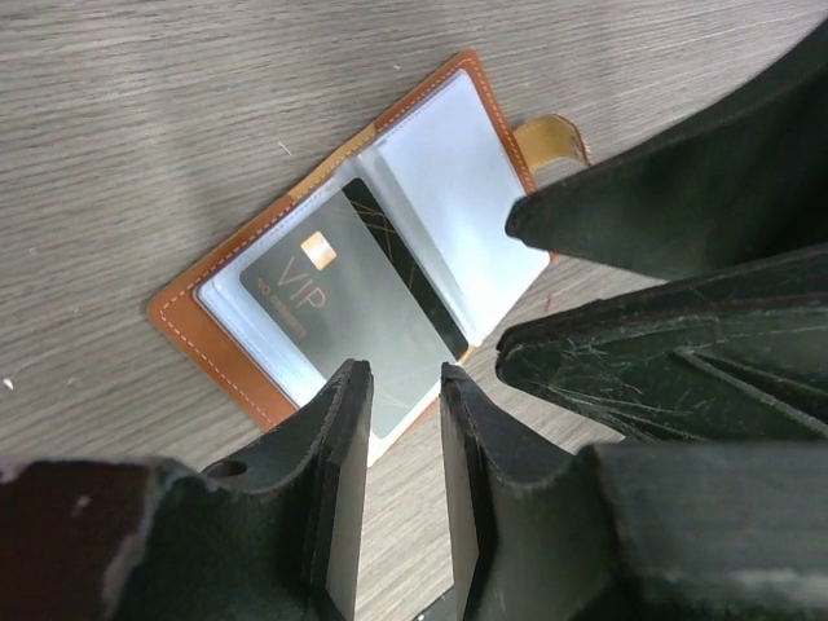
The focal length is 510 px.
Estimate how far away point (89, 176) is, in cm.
13.9
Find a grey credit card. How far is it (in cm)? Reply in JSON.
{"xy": [329, 285], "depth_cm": 17.7}
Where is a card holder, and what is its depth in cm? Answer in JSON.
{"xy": [444, 164], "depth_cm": 19.7}
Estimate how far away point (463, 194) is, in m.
0.204
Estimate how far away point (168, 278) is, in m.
0.154
